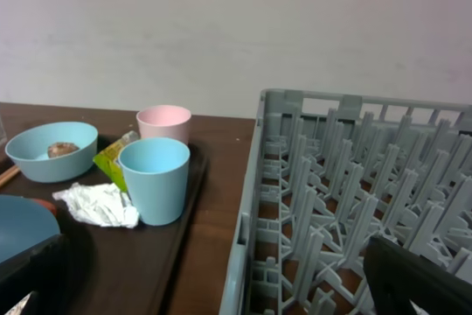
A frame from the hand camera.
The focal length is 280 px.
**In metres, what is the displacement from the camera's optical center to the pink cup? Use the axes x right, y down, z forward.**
(-0.064, -0.039, 0.375)

